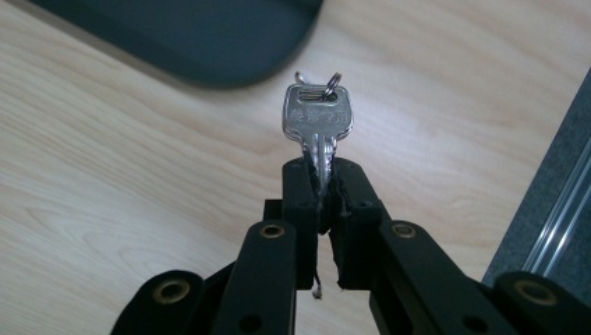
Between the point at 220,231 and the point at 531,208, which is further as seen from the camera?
the point at 531,208

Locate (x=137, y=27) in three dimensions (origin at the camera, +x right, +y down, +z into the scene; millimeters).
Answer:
(-118, -104, 225)

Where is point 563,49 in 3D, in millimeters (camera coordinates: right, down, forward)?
(215, -94, 241)

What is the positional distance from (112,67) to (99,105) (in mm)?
30

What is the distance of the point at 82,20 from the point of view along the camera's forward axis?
223 millimetres

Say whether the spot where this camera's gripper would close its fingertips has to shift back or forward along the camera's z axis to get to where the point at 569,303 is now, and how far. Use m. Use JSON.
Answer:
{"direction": "back", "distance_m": 0.058}

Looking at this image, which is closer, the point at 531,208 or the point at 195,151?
the point at 195,151

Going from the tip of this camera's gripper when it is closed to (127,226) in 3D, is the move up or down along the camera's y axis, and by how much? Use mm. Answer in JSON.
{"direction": "down", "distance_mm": 40}

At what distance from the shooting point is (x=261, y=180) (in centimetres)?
23.6

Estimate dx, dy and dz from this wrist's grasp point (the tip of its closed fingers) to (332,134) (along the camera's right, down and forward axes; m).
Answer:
(0.005, -0.019, 0.003)

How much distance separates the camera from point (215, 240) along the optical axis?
237 millimetres

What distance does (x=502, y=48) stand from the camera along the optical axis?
23.9cm

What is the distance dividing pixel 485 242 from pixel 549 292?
0.222 m

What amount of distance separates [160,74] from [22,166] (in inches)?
4.94

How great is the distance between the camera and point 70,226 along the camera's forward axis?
0.232 m

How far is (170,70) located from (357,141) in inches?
6.00

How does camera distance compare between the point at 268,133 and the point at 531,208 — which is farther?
the point at 531,208

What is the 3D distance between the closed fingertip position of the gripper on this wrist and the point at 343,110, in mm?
32

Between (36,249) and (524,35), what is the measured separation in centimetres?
41.7

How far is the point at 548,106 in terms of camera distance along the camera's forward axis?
24.3 centimetres

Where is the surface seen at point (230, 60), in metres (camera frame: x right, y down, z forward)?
(-0.049, -0.080, 0.229)

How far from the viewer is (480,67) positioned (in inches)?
9.40

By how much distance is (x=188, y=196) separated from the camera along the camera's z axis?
0.234m

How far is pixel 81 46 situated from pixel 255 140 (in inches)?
5.79

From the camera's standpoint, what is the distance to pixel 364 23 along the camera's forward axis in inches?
9.17
